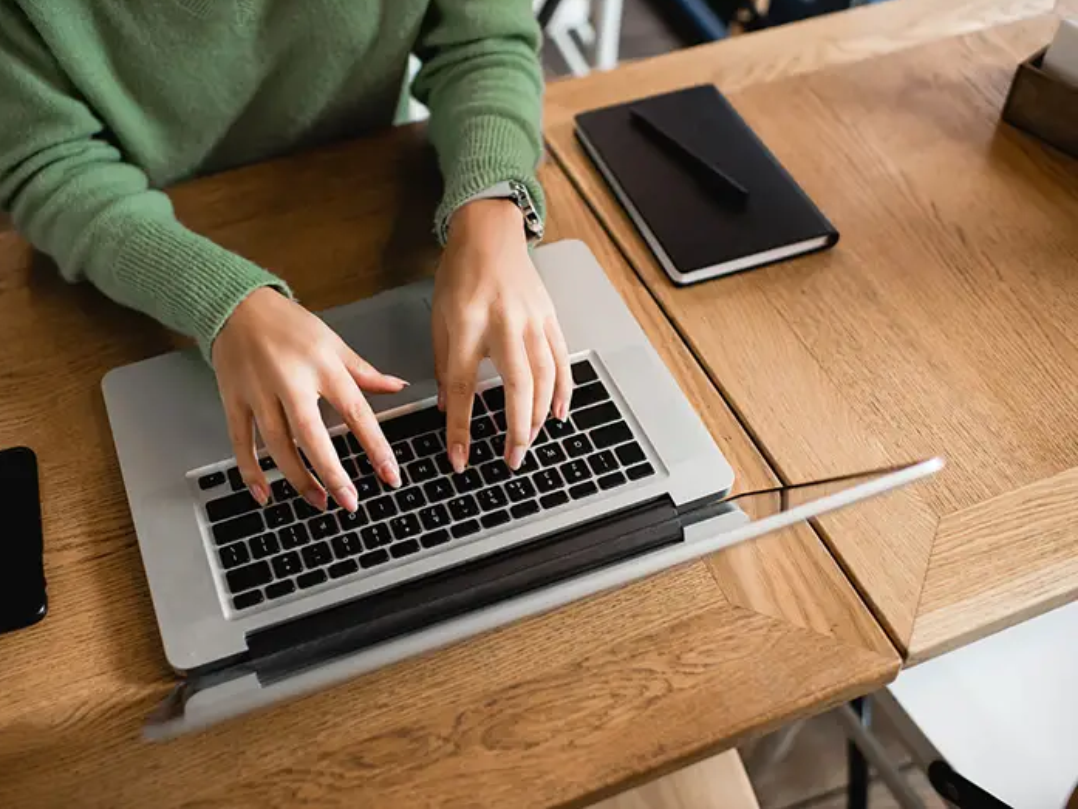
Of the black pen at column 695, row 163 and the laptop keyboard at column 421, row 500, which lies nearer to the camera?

Closer: the laptop keyboard

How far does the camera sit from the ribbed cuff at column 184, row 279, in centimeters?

Looks like 89.4cm.

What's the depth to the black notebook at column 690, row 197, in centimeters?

Somewhere near 100.2cm.

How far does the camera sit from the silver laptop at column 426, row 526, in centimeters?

83.7cm from the camera.

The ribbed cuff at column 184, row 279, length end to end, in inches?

Looks like 4.2in.

